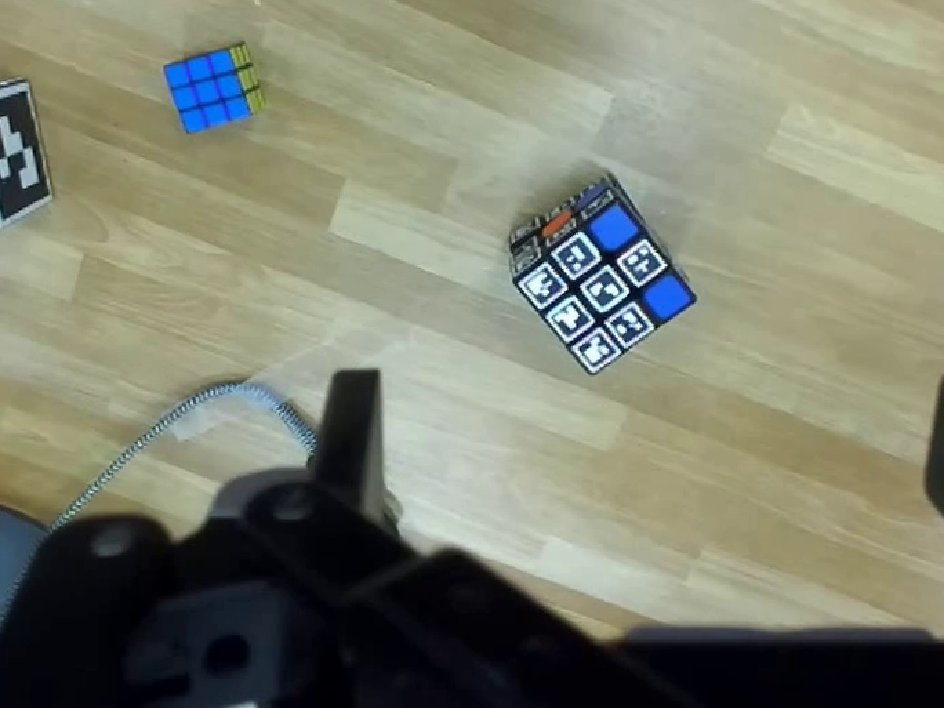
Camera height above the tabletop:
45 centimetres
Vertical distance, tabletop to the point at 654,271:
5 centimetres
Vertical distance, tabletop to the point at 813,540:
0 centimetres
